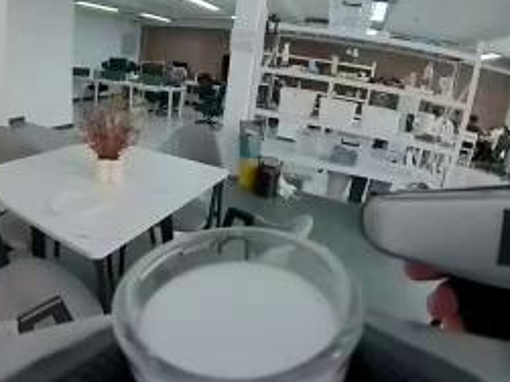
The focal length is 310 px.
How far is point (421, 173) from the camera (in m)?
2.669
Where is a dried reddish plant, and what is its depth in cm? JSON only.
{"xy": [106, 126], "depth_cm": 89.1}
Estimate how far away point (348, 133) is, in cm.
274.4
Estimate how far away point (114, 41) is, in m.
5.370
